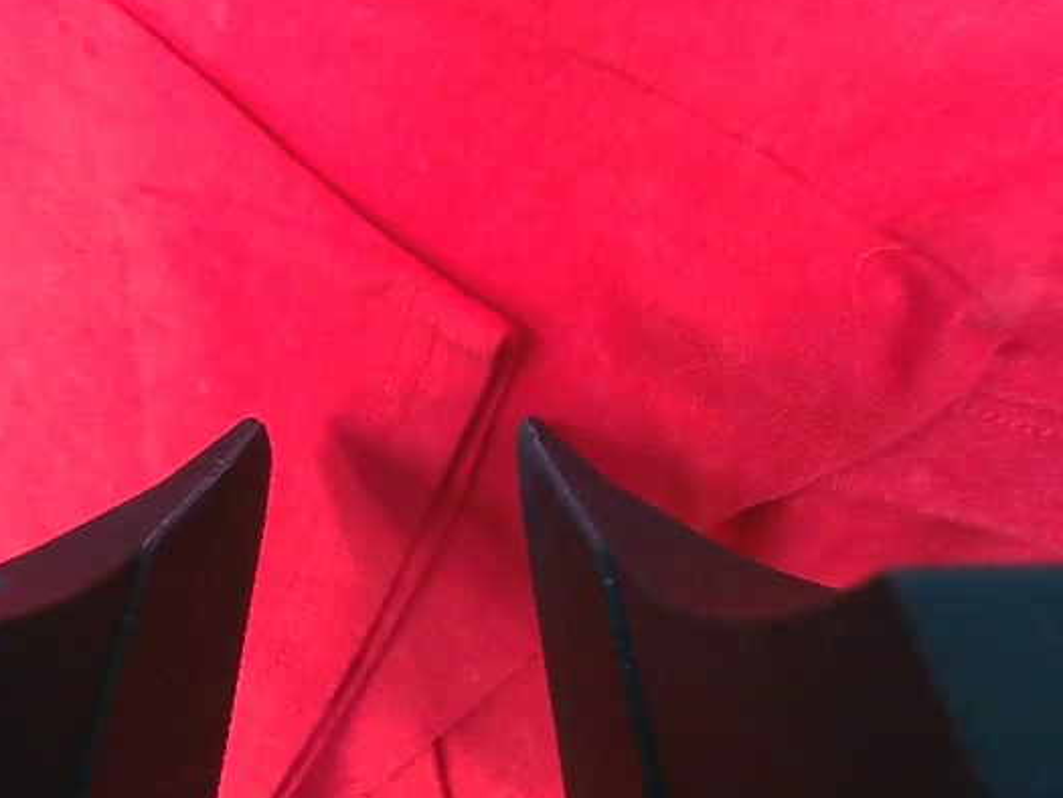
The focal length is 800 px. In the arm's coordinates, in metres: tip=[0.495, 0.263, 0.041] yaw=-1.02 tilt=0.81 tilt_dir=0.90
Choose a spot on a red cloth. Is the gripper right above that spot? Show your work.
Red cloth: pixel (709, 110)
Going straight down, the gripper lands at: (414, 420)
Gap right in the picture: about 0.055 m
Gap up in the picture: about 0.058 m
Picture right, in the arm's axes = (cos(yaw), sin(yaw)) = (cos(-1.02), sin(-1.02)) = (0.523, -0.852)
Picture up, in the arm's axes = (-sin(yaw), cos(yaw)) = (0.852, 0.523)
Move = gap right * picture right + gap up * picture up = 0.055 * (0.523, -0.852) + 0.058 * (0.852, 0.523) = (0.078, -0.017) m
New position = tip + move = (0.495, 0.263) + (0.078, -0.017) = (0.573, 0.246) m
Distance to move = sqrt(0.078^2 + (-0.017)^2) = 0.080 m
Lined up (within 0.02 m)? 0.080 >= 0.02, so no
